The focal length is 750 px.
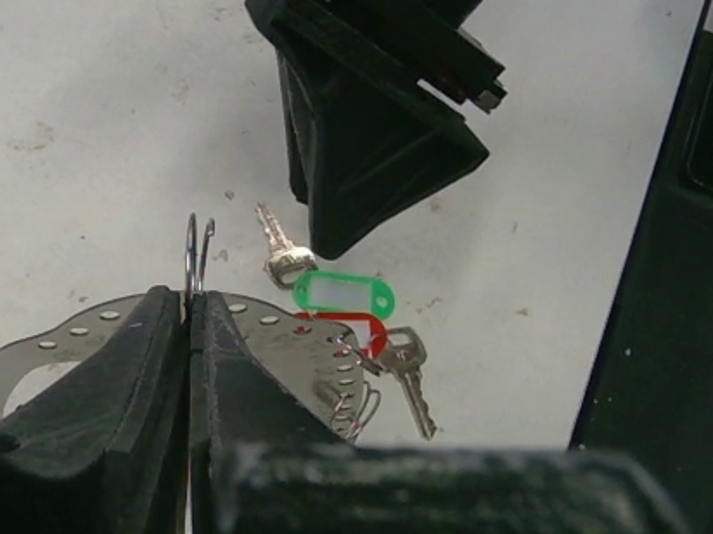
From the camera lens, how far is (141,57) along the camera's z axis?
1.387 ft

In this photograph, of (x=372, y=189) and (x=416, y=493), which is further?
(x=372, y=189)

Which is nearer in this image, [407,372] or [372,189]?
[372,189]

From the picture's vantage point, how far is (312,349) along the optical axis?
0.350 meters

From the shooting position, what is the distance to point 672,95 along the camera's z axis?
49.4 centimetres

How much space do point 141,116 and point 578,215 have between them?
9.61 inches

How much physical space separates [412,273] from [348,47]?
0.170m

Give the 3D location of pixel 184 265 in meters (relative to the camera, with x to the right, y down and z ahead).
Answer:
(-0.087, -0.001, 0.372)

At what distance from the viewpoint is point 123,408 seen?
0.084m

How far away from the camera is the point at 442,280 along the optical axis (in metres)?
0.388

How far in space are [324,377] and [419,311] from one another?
61 mm

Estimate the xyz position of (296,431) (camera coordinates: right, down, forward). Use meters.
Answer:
(-0.007, 0.017, 0.080)

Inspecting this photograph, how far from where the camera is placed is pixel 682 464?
1.200 ft

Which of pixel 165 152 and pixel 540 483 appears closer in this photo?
pixel 540 483

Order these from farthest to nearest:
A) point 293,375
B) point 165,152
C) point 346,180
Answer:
point 165,152, point 293,375, point 346,180

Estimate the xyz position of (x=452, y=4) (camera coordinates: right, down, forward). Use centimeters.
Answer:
(3.1, -8.8, 25.5)

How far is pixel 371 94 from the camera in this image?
258 millimetres

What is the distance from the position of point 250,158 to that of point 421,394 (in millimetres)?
152

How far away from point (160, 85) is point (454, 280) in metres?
0.195

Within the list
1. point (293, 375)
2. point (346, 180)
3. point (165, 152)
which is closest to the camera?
point (346, 180)

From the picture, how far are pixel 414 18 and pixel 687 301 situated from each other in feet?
0.798

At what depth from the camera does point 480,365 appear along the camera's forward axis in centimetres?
36.9

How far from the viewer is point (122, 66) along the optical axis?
16.37 inches
